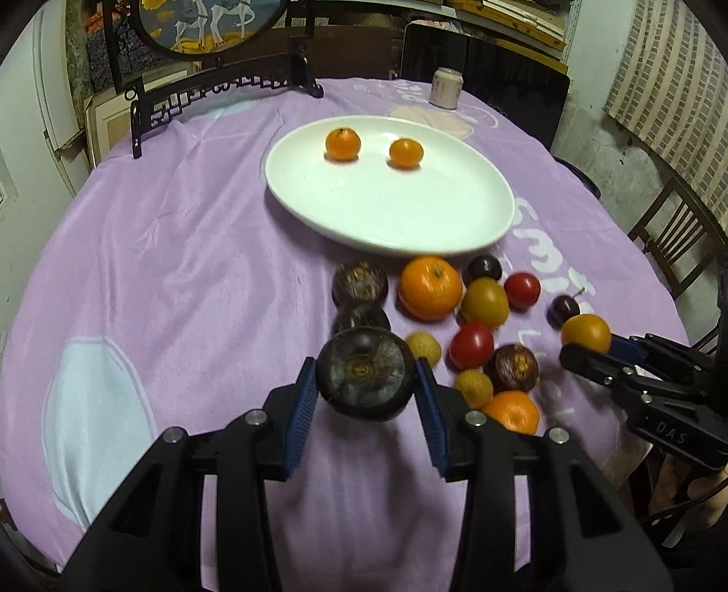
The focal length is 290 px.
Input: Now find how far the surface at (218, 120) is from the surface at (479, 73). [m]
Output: about 2.26 meters
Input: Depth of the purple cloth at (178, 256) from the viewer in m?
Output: about 0.21 meters
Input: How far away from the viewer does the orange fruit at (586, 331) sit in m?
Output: about 0.14 meters
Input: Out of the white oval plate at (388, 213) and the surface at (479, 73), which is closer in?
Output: the white oval plate at (388, 213)
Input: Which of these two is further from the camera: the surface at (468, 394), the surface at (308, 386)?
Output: the surface at (468, 394)
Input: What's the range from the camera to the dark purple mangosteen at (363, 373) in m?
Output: about 0.11 meters
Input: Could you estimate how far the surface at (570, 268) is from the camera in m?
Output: about 0.25 meters
